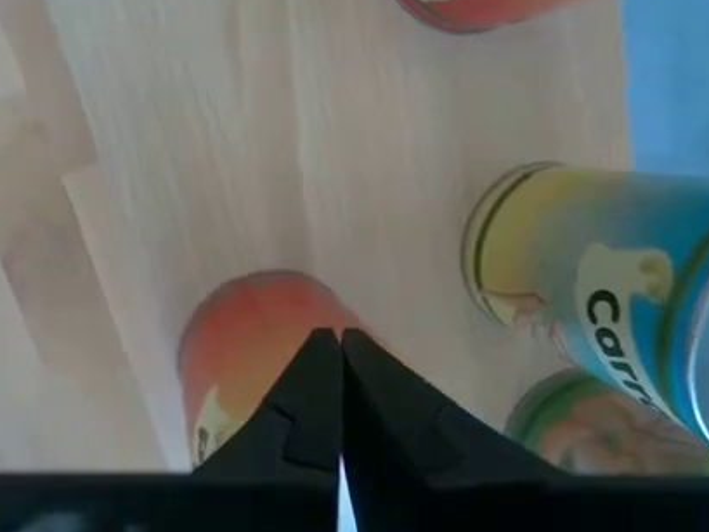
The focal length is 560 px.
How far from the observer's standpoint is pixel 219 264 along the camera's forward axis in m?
0.192

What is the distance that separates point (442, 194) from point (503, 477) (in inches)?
6.48

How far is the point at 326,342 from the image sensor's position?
0.314 feet

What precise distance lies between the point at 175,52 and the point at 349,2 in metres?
0.060

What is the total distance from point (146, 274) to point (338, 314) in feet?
0.221

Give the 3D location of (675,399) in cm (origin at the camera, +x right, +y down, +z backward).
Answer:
(7.5, 3.2, -14.5)

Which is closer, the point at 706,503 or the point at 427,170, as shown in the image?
the point at 706,503

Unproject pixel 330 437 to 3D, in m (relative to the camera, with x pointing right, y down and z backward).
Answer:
(-0.003, 0.019, -0.064)

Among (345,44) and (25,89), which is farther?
(25,89)

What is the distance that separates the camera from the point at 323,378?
0.080m

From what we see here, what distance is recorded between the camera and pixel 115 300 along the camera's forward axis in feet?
1.055

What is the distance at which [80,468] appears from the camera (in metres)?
0.339

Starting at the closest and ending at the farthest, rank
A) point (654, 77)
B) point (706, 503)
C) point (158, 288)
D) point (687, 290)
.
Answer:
1. point (706, 503)
2. point (687, 290)
3. point (158, 288)
4. point (654, 77)

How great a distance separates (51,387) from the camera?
1.051 ft

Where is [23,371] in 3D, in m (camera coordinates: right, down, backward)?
(-0.198, 0.064, -0.312)

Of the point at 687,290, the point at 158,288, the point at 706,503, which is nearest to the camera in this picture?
the point at 706,503

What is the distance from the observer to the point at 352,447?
8.4 centimetres

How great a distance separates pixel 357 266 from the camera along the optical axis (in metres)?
0.210

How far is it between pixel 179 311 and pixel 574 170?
0.145 metres

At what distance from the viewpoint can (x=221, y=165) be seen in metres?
0.184

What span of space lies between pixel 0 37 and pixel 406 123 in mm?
224

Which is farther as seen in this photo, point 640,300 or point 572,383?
point 572,383

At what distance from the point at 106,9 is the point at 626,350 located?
0.175 metres
